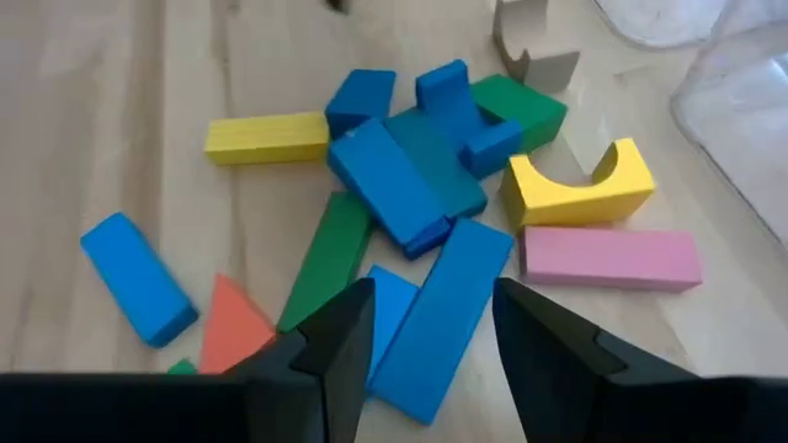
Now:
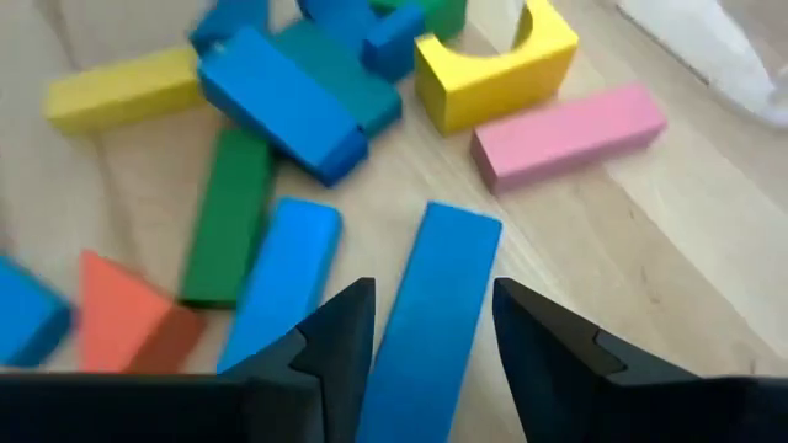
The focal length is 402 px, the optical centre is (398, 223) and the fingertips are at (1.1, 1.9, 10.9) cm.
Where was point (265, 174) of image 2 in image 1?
[361, 238]
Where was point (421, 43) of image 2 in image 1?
[514, 160]
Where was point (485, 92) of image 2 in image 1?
[559, 212]
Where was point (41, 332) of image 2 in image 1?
[172, 324]
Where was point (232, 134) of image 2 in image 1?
[341, 197]
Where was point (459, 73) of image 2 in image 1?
[540, 195]
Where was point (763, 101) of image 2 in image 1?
out of view
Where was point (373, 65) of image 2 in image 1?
[468, 166]
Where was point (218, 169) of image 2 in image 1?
[326, 225]
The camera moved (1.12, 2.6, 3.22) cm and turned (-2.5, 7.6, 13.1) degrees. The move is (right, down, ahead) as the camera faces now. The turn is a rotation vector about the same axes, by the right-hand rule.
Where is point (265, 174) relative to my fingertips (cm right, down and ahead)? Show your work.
Match in image 1: (361, 238)
Lens distortion: small
Without the rotation = (361, 238) rotated by (2.5, -7.6, -13.1) degrees = (309, 235)
Shift in y = 235 - 174 = 61 px
Pixels from centre = 235 - 223 = 12 px
Depth = (focal length * move down - pixels from centre * move ahead) / shift = (402 * 2.6 - 12 * 3.22) / 61 = (1045.2 - 38.64) / 61 = 1006.56 / 61 = 16.5 cm
Right of the camera = (x - centre x) * depth / focal length = (265 - 398) * 16.5 / 402 = -5.5 cm
Down from the camera = (y - centre y) * depth / focal length = (174 - 223) * 16.5 / 402 = -2.0 cm
Offset = (right, down, depth) - fingertips = (-5.5, -2.0, 16.5) - (1.1, 1.9, 10.9) = (-6.6, -3.9, 5.6) cm
Is that point where the fingertips would close? no
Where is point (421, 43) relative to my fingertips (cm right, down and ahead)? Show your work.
Match in image 1: (514, 160)
Lens distortion: small
Without the rotation = (514, 160) rotated by (2.5, -7.6, -13.1) degrees = (440, 126)
Shift in y = 126 - 43 = 83 px
Pixels from centre = 126 - 223 = -97 px
Depth = (focal length * move down - pixels from centre * move ahead) / shift = (402 * 2.6 - (-97) * 3.22) / 83 = (1045.2 - (-312.34)) / 83 = 1357.54 / 83 = 16.4 cm
Right of the camera = (x - centre x) * depth / focal length = (421 - 398) * 16.4 / 402 = 0.9 cm
Down from the camera = (y - centre y) * depth / focal length = (43 - 223) * 16.4 / 402 = -7.3 cm
Offset = (right, down, depth) - fingertips = (0.9, -7.3, 16.4) - (1.1, 1.9, 10.9) = (-0.2, -9.2, 5.5) cm
Is that point where the fingertips would close? no
